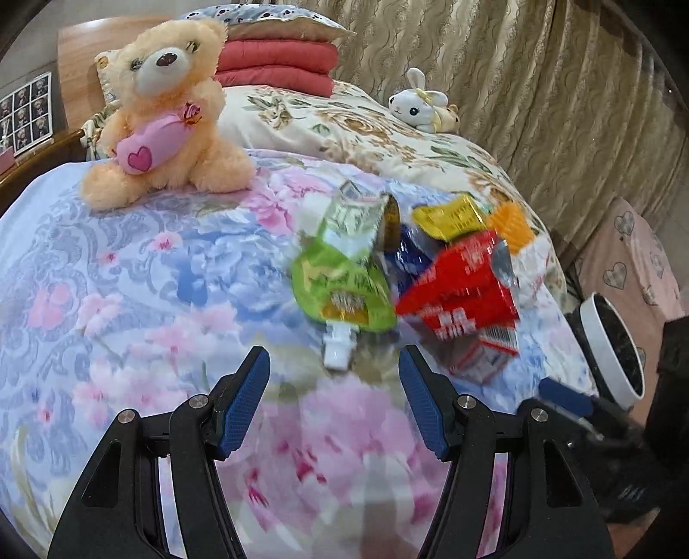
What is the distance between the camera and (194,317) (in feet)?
0.506

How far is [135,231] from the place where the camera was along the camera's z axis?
0.193m

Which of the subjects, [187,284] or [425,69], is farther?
[425,69]

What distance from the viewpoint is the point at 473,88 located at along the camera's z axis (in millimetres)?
1035

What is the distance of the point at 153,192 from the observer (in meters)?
0.236

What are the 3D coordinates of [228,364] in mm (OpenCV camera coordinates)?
(-59, 47, 139)

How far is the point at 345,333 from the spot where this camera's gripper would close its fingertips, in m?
0.026

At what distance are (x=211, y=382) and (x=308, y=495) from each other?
8.0 centimetres

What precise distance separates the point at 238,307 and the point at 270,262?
1.93 inches

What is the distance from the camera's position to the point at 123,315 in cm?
13.9

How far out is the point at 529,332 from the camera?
21.5 centimetres

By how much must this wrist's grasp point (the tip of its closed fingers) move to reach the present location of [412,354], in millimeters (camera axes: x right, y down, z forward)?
(34, -5, -26)

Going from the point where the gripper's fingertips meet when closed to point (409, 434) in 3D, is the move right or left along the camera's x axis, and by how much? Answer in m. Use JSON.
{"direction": "right", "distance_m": 0.046}

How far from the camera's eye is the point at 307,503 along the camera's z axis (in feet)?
0.314

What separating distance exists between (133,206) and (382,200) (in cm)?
25.0

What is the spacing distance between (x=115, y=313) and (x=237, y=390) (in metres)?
0.129

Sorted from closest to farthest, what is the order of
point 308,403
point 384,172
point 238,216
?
point 308,403 → point 238,216 → point 384,172

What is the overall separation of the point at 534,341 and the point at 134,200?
444mm

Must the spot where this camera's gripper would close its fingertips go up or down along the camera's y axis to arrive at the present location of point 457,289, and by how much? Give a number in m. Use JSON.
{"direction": "up", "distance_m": 0.031}

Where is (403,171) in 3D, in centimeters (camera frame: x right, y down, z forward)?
(13.5, -20.9, 45.6)

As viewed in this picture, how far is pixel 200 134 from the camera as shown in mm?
213

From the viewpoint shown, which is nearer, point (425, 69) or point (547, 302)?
point (547, 302)

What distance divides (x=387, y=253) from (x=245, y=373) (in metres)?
0.155

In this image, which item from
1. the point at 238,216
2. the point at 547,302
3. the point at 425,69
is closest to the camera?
the point at 238,216

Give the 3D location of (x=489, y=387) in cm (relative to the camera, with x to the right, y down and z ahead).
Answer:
(11.9, 7.9, 16.3)

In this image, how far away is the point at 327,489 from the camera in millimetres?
103
